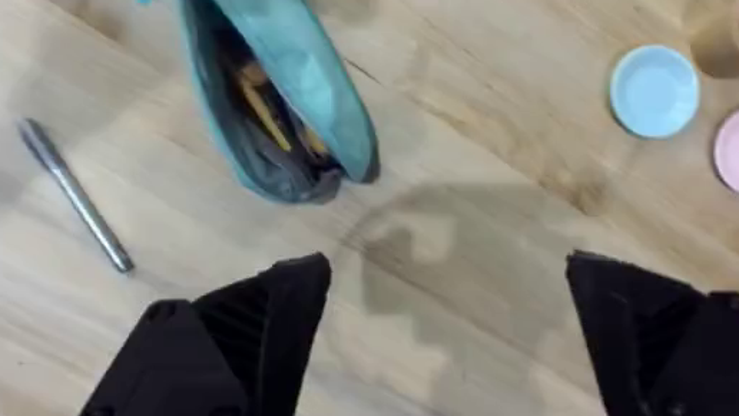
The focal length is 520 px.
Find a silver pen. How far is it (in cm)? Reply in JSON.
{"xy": [39, 144], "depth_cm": 41.5}
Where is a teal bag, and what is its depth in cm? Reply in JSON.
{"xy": [255, 9], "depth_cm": 35.9}
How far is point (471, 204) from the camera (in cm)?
45.8
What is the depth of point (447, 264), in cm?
45.9
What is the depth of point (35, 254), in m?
0.428
